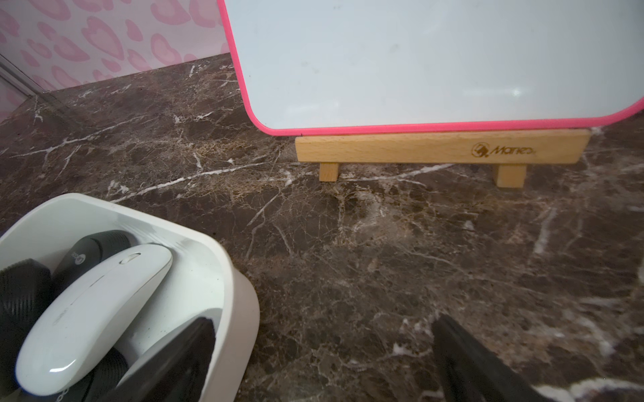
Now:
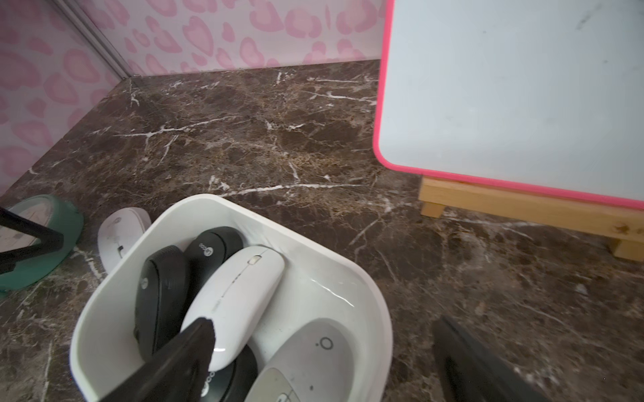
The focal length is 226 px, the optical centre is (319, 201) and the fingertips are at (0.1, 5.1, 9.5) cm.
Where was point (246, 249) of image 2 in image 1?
[128, 250]
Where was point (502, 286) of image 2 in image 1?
[395, 238]
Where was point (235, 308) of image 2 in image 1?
[86, 315]
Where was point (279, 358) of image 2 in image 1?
[141, 362]
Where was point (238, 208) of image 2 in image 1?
[109, 205]
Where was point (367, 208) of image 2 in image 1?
[268, 185]
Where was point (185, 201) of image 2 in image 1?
[43, 206]
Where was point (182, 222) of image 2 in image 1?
[47, 232]
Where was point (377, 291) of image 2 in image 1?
[228, 266]
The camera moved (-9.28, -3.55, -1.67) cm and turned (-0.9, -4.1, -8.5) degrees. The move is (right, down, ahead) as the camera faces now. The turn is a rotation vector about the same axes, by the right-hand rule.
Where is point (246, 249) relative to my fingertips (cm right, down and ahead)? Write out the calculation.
Match in image 1: (128, 250)
Lens distortion: small
Without the rotation = (128, 250) rotated by (0.9, 4.1, 8.5) degrees = (150, 218)
Parallax in x = 150 - 246 = -96 px
Pixels from centre = 150 - 319 = -169 px
Depth = (focal length · move right - pixels from centre · move ahead) / parallax = (226 · (-9.28) - (-169) · (-1.67)) / (-96) = (-2097.28 - 282.23) / (-96) = -2379.51 / (-96) = 24.8 cm
Right of the camera ≈ -8.0 cm
Down from the camera ≈ 4.9 cm
Offset = (right, down, depth) - fingertips = (-8.0, 4.9, 24.8) - (0.1, 5.1, 9.5) = (-8.1, -0.2, 15.3) cm
Would the fingertips close on that exact spot? no
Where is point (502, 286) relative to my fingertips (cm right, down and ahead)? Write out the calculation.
Match in image 1: (395, 238)
Lens distortion: small
Without the rotation = (395, 238) rotated by (0.9, 4.1, 8.5) degrees = (407, 248)
Parallax in x = 407 - 502 = -95 px
Pixels from centre = 407 - 319 = 88 px
Depth = (focal length · move right - pixels from centre · move ahead) / parallax = (226 · (-9.28) - 88 · (-1.67)) / (-95) = (-2097.28 - (-146.96)) / (-95) = -1950.32 / (-95) = 20.5 cm
Right of the camera ≈ 16.7 cm
Down from the camera ≈ 7.2 cm
Offset = (right, down, depth) - fingertips = (16.7, 7.2, 20.5) - (0.1, 5.1, 9.5) = (16.6, 2.1, 11.0) cm
Would the fingertips close on that exact spot? no
